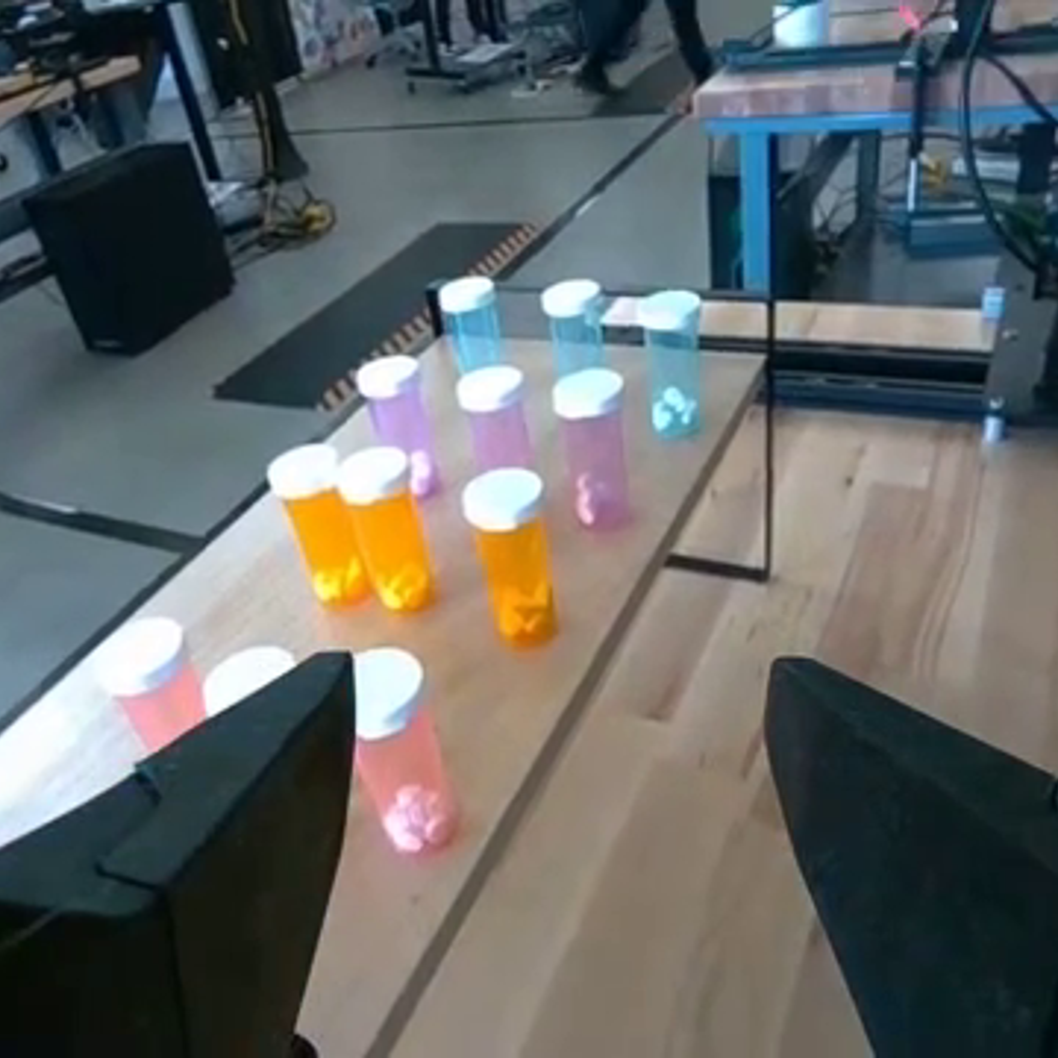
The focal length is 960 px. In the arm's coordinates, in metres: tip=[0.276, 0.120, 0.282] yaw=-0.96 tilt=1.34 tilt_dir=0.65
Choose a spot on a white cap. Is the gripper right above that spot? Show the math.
White cap: at (386, 671)
Spot straight below the gripper: below the picture
Gap right in the picture ≈ -0.054 m
Gap up in the picture ≈ 0.110 m
Picture right, in the arm's axes = (cos(yaw), sin(yaw)) = (cos(-0.96), sin(-0.96)) = (0.574, -0.819)
Picture up, in the arm's axes = (-sin(yaw), cos(yaw)) = (0.819, 0.574)
Move = gap right * picture right + gap up * picture up = -0.054 * (0.574, -0.819) + 0.110 * (0.819, 0.574) = (0.059, 0.107) m
Goal = tip + move = (0.276, 0.120) + (0.059, 0.107) = (0.335, 0.227) m
Length of the move = sqrt(0.059^2 + 0.107^2) = 0.122 m
Lined up (within 0.02 m)? 0.122 >= 0.02, so no
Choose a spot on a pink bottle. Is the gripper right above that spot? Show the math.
Pink bottle: at (589, 395)
Spot straight below the gripper: below the picture
Gap right in the picture ≈ 0.011 m
Gap up in the picture ≈ 0.247 m
Picture right, in the arm's axes = (cos(yaw), sin(yaw)) = (cos(-0.96), sin(-0.96)) = (0.574, -0.819)
Picture up, in the arm's axes = (-sin(yaw), cos(yaw)) = (0.819, 0.574)
Move = gap right * picture right + gap up * picture up = 0.011 * (0.574, -0.819) + 0.247 * (0.819, 0.574) = (0.209, 0.133) m
Goal = tip + move = (0.276, 0.120) + (0.209, 0.133) = (0.485, 0.253) m
Length of the move = sqrt(0.209^2 + 0.133^2) = 0.248 m
Lined up (within 0.02 m)? 0.248 >= 0.02, so no
